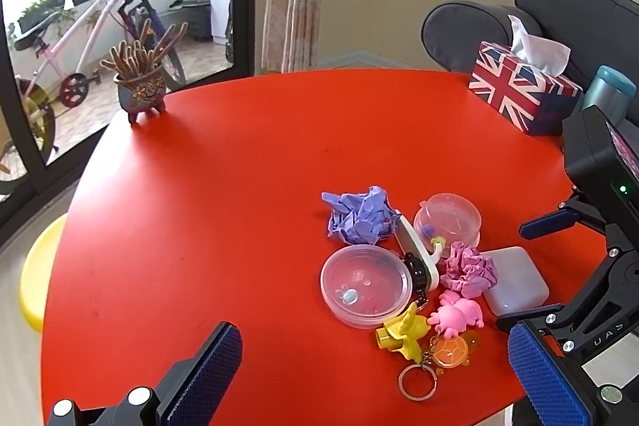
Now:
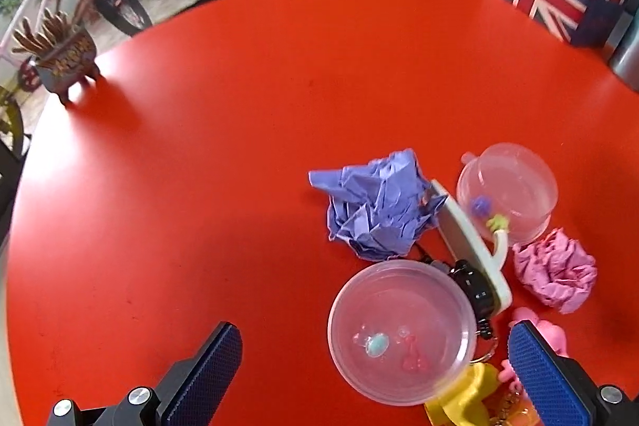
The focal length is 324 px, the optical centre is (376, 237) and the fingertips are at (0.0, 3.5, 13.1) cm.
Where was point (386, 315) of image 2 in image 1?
[356, 274]
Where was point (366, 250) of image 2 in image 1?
[350, 240]
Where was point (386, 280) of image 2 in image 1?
[358, 254]
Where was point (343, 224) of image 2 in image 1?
[338, 226]
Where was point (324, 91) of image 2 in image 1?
[335, 156]
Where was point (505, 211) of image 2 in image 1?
[443, 234]
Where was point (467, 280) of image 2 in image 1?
[410, 262]
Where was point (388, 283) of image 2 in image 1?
[359, 256]
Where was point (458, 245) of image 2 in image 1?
[407, 245]
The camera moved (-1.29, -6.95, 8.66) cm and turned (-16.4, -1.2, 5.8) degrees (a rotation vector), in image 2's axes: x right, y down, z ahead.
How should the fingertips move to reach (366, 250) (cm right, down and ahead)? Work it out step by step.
Match in image 1: (350, 240)
Lens distortion: small
Without the rotation = (350, 240) rotated by (16.4, 1.2, -5.8) degrees = (352, 148)
Parallax in y = 148 - 250 = -102 px
Pixels from centre = 148 - 237 = -89 px
Depth = (focal length * move down - pixels from centre * move ahead) / parallax = (324 * (-6.95) - (-89) * 8.66) / (-102) = (-2251.8 - (-770.74)) / (-102) = -1481.06 / (-102) = 14.5 cm
Right of the camera = (x - centre x) * depth / focal length = (366 - 376) * 14.5 / 324 = -0.4 cm
Down from the camera = (y - centre y) * depth / focal length = (250 - 237) * 14.5 / 324 = 0.6 cm
Offset = (right, down, depth) - fingertips = (-0.4, 0.6, 14.5) - (0.0, 3.5, 13.1) = (-0.4, -2.9, 1.4) cm
If I closed now, would that point be between the fingertips? no
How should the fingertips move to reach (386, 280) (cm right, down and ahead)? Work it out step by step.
Match in image 1: (358, 254)
Lens distortion: small
Without the rotation = (358, 254) rotated by (16.4, 1.2, -5.8) degrees = (362, 161)
Parallax in y = 161 - 280 = -119 px
Pixels from centre = 161 - 237 = -76 px
Depth = (focal length * move down - pixels from centre * move ahead) / parallax = (324 * (-6.95) - (-76) * 8.66) / (-119) = (-2251.8 - (-658.16)) / (-119) = -1593.64 / (-119) = 13.4 cm
Right of the camera = (x - centre x) * depth / focal length = (386 - 376) * 13.4 / 324 = 0.4 cm
Down from the camera = (y - centre y) * depth / focal length = (280 - 237) * 13.4 / 324 = 1.8 cm
Offset = (right, down, depth) - fingertips = (0.4, 1.8, 13.4) - (0.0, 3.5, 13.1) = (0.4, -1.7, 0.3) cm
If I closed now, would that point be between the fingertips? maybe
